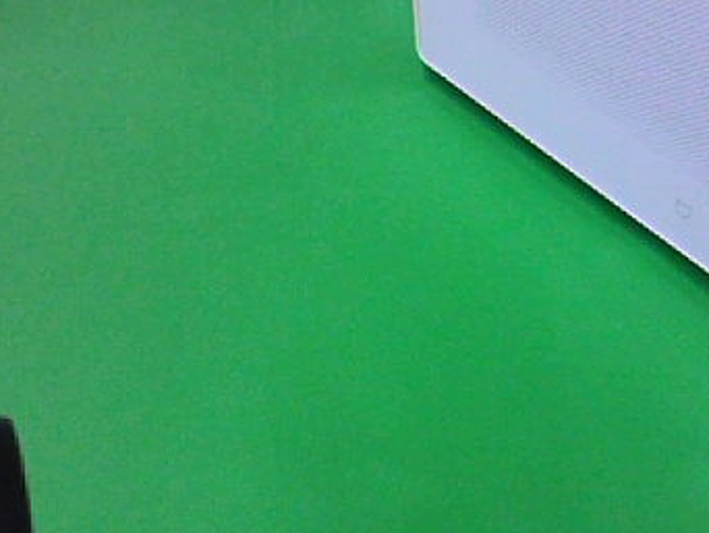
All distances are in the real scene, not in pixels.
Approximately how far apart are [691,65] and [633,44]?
0.029 meters

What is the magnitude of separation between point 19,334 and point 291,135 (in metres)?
0.161

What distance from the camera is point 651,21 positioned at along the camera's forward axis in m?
0.373

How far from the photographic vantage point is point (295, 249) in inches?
19.00

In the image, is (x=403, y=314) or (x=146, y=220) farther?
(x=146, y=220)

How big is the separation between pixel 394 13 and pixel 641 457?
29.8 centimetres

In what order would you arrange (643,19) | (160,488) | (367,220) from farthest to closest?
(367,220) > (160,488) > (643,19)

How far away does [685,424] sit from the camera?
15.96 inches

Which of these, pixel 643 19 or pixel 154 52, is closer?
pixel 643 19

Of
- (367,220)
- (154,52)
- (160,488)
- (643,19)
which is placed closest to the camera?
(643,19)

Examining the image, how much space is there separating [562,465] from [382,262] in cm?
12.8

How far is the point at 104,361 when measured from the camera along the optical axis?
45.6 centimetres

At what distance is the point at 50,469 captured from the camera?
42.7 centimetres

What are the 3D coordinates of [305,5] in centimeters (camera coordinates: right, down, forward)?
(-2.8, -15.2, 59.3)

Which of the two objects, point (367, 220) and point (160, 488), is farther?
point (367, 220)

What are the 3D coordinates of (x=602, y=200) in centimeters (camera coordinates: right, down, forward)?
(11.8, -3.2, 48.1)

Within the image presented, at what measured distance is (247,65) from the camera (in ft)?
1.854

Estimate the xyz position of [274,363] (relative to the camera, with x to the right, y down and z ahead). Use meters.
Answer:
(-0.034, 0.042, 0.445)

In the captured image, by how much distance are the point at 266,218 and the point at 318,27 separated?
14.1 centimetres

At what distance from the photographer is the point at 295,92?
0.549m

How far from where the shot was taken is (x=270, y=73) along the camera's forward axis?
1.837 ft

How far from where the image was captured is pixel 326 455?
0.416m

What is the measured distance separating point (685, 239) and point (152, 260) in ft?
0.799
